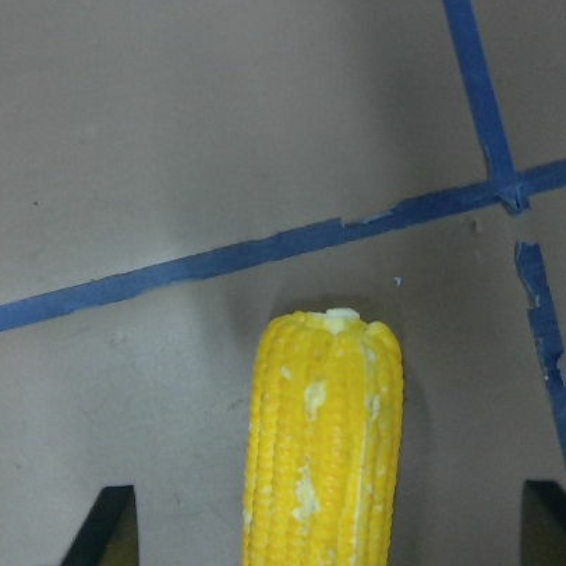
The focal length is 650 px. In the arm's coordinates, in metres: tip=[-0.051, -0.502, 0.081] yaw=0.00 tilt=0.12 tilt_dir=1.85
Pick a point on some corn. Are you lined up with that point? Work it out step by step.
Corn: pixel (328, 384)
Spot straight below the gripper: (320, 454)
Error right in the picture ≈ 0.003 m
Error up in the picture ≈ 0.022 m
Picture right, in the arm's axes = (cos(yaw), sin(yaw)) = (cos(0.00), sin(0.00)) = (1.000, 0.000)
Picture up, in the arm's axes = (-sin(yaw), cos(yaw)) = (0.000, 1.000)
Move = error right × picture right + error up × picture up = 0.003 × (1.000, 0.000) + 0.022 × (0.000, 1.000) = (0.003, 0.022) m
New position = tip + move = (-0.051, -0.502) + (0.003, 0.022) = (-0.048, -0.480) m
Length of the move = √(0.003² + 0.022²) = 0.022 m
Lined up (within 0.02 m)? 0.022 ≥ 0.02, so no
